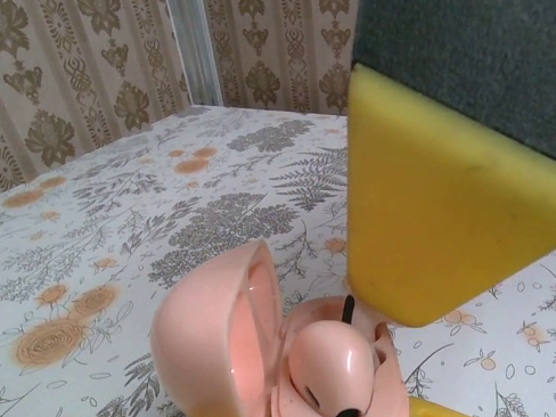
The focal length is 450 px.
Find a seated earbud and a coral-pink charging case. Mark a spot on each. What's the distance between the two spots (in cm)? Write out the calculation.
Seated earbud: pixel (329, 353), depth ≈ 6.5 cm
Coral-pink charging case: pixel (221, 333), depth ≈ 5.8 cm
Difference in the image plane ≈ 1.5 cm
Depth difference = 6.5 − 5.8 = 0.7 cm
Total distance = √(difference in the image plane² + depth difference²) = √(1.5² + 0.7²) = 1.7 cm
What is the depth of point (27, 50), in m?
0.530
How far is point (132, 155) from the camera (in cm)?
56.5
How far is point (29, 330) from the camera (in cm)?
30.2
